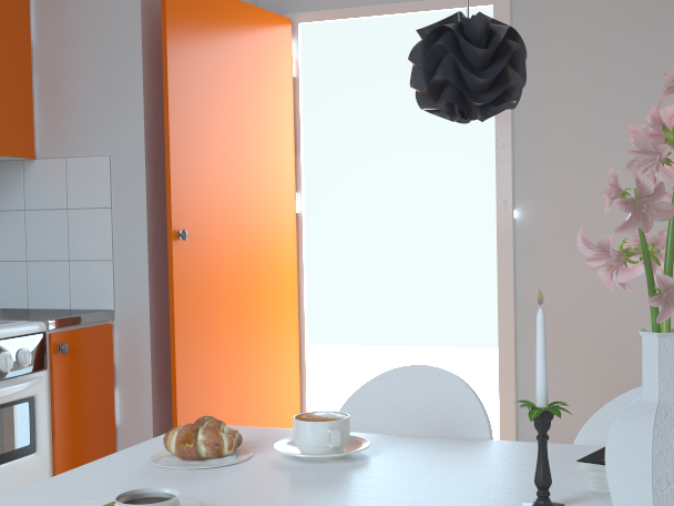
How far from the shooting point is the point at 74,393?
333cm

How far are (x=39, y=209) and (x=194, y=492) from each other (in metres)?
2.45

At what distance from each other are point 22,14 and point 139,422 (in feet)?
4.97

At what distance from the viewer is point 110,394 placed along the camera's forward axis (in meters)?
3.52

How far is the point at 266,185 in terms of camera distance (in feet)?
13.1

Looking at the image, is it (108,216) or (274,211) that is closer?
(108,216)

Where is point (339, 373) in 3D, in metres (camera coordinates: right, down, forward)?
(0.05, 1.82, 14.86)

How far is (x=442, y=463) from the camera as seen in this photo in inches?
60.8

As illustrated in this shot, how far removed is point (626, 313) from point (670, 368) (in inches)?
105

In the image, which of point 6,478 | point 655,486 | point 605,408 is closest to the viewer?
point 655,486

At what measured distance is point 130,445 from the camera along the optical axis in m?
3.55

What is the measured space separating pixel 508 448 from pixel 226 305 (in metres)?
2.22

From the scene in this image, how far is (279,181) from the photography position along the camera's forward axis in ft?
13.4

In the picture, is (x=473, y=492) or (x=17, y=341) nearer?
(x=473, y=492)

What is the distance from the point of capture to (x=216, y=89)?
369 centimetres

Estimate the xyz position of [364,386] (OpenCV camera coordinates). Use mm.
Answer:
(57, 277, 2029)

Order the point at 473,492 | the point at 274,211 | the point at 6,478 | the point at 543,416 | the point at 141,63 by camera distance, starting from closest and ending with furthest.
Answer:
the point at 543,416
the point at 473,492
the point at 6,478
the point at 141,63
the point at 274,211

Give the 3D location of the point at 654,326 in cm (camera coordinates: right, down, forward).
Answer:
(40, 9, 121)

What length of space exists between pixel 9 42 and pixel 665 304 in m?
2.92

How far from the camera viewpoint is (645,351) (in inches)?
47.5

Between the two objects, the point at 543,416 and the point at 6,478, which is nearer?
the point at 543,416

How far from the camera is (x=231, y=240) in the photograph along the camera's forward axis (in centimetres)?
377

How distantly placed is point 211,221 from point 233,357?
0.54 metres
